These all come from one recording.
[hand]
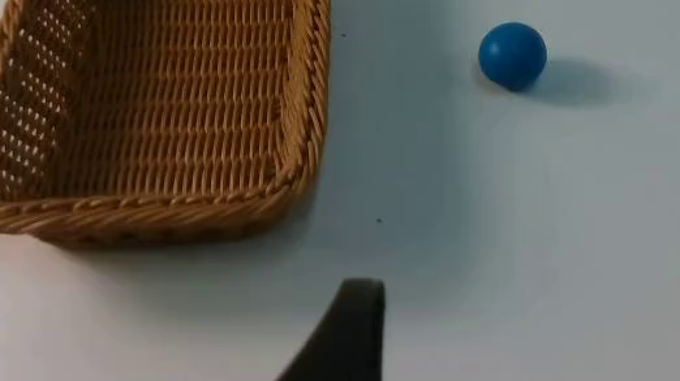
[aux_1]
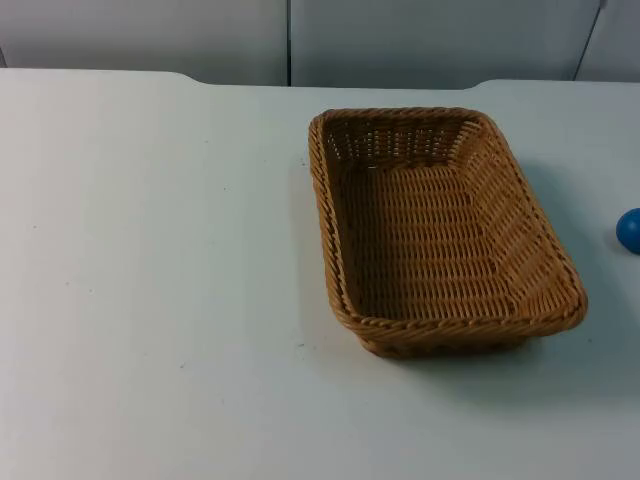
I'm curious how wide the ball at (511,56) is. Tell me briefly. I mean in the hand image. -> To grasp the ball at (511,56), the gripper must open about 4.2 cm.
